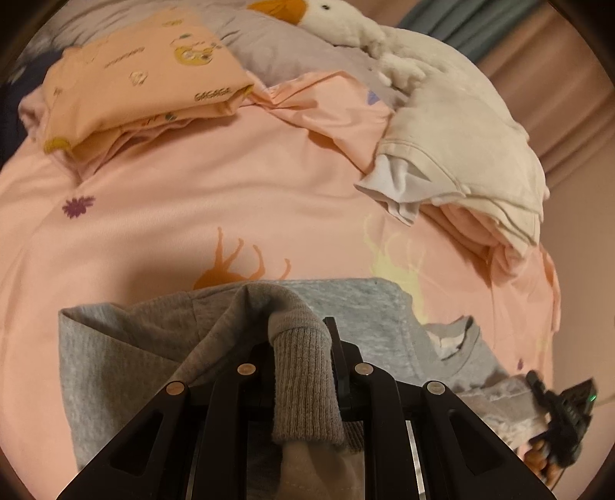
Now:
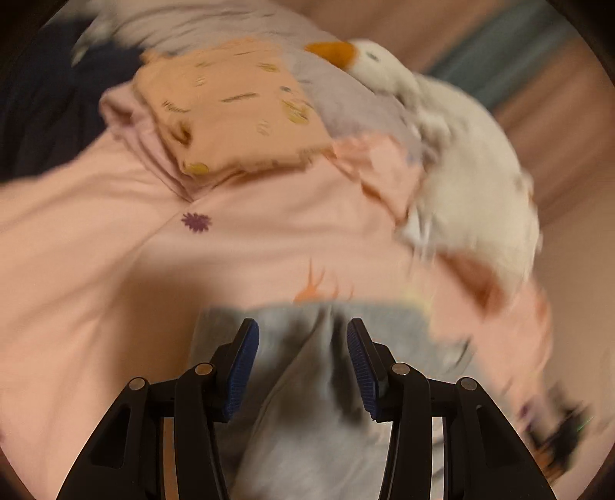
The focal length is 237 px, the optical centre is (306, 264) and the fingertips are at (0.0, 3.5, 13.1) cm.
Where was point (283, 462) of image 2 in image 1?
out of view
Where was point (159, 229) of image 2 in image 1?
[41, 223]
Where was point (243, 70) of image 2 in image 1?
[141, 33]
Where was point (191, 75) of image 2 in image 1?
[89, 55]
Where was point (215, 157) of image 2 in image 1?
[77, 126]
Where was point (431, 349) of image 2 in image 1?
[419, 332]
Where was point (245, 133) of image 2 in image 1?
[114, 89]
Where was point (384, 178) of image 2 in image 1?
[338, 120]
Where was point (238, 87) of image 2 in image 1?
[126, 48]
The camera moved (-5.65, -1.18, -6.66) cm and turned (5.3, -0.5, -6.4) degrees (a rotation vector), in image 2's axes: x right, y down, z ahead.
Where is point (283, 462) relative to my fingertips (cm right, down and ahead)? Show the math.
Match in image 1: out of view, so can't triangulate
Estimated depth ≈ 11.5 cm
Right of the camera ≈ -1.5 cm
Down from the camera ≈ 13.0 cm
From the fingertips = (right, down, depth) − fingertips = (-1.5, 13.0, 11.5) − (0.0, 3.5, 13.1) = (-1.5, 9.5, -1.6) cm
Would closing now pinch that exact spot? no
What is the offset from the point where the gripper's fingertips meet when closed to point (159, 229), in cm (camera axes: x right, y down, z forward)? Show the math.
Match in image 1: (41, 223)
Lens distortion: too large to triangulate
Estimated depth ≈ 14.5 cm
Right of the camera ≈ -10.5 cm
Down from the camera ≈ -2.4 cm
From the fingertips = (right, down, depth) − fingertips = (-10.5, -2.4, 14.5) − (0.0, 3.5, 13.1) = (-10.5, -5.9, 1.4) cm
Would closing now pinch that exact spot? no
